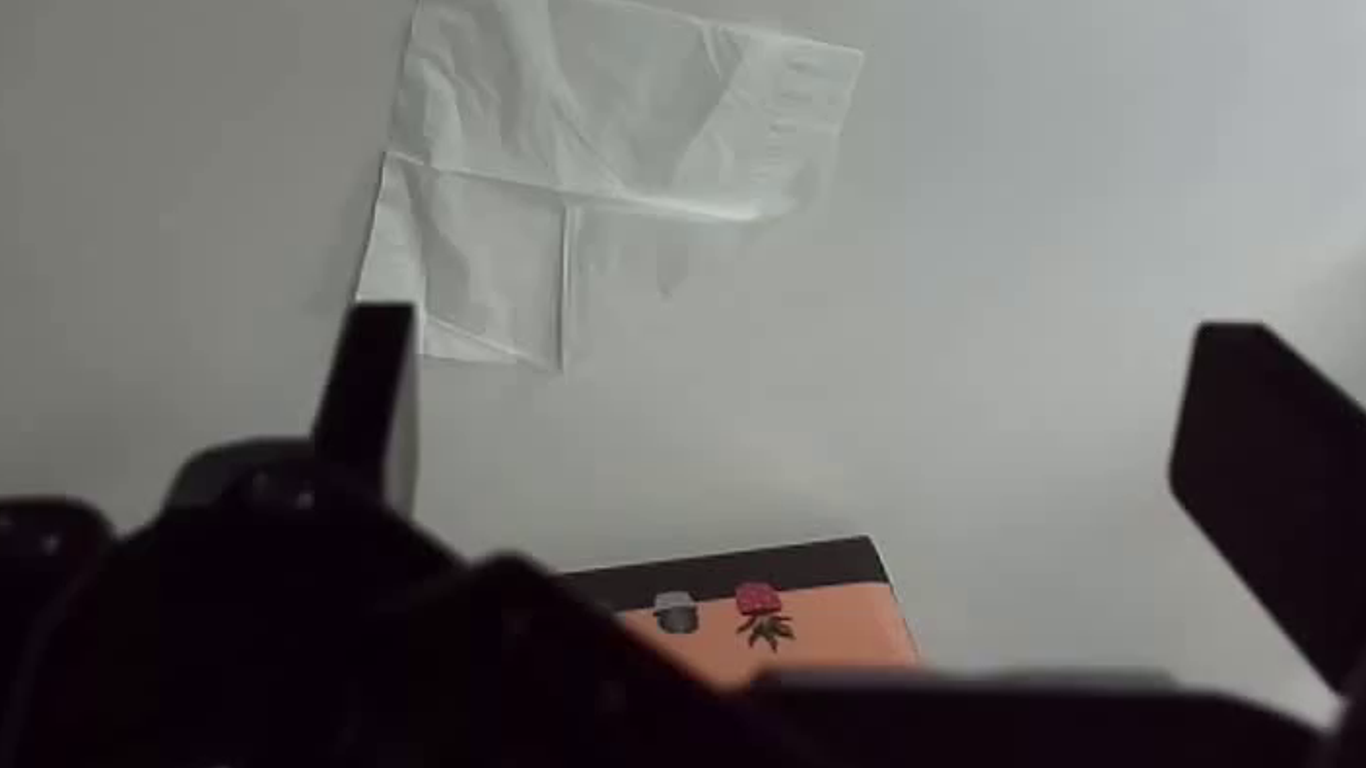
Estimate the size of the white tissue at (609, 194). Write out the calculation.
Actual size: about 19.2 cm
Opposite edges: (388, 147), (762, 228)
Size in pixels = sqrt((762 - 388)^2 + (228 - 147)^2) = 383 px
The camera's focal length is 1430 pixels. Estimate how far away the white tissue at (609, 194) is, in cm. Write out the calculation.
Depth = focal length * actual size / size in pixels = 1430 * 19.2 / 383 = 71.7 cm
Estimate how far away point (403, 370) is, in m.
0.142
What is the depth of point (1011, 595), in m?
0.850
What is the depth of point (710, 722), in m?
0.084
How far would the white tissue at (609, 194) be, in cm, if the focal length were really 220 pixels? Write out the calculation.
Depth = focal length * actual size / size in pixels = 220 * 19.2 / 383 = 11.0 cm
